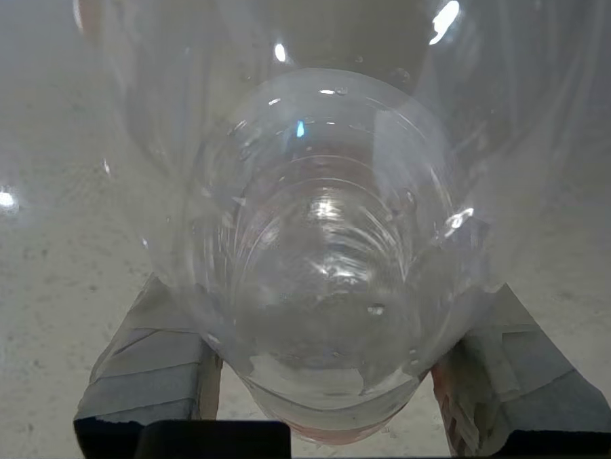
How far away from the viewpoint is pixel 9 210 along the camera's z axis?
237 mm

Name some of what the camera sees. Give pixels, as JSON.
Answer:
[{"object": "bottle", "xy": [320, 226]}]

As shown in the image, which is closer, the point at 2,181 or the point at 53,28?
the point at 2,181

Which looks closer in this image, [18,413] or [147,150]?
[18,413]

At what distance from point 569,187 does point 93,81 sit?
0.28m

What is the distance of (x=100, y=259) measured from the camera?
218 mm

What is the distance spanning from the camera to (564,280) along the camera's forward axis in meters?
0.19

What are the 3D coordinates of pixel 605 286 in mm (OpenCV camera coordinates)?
(125, 24, 189)

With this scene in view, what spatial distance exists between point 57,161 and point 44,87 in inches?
2.58

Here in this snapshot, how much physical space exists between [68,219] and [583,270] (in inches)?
9.86

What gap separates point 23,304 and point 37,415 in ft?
0.18

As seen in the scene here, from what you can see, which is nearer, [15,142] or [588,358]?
[588,358]

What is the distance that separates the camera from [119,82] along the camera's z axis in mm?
278

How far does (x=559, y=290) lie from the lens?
7.47 inches

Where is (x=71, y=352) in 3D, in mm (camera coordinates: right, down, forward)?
(-109, 57, 198)

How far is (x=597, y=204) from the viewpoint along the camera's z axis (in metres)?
0.21

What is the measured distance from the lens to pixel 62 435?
0.18 m

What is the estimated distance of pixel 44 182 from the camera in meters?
0.24
